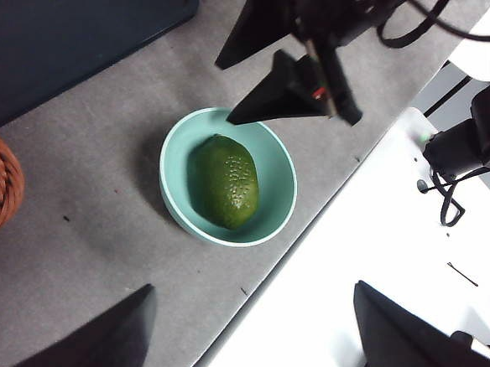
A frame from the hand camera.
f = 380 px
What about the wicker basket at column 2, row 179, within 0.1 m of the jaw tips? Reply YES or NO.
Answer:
NO.
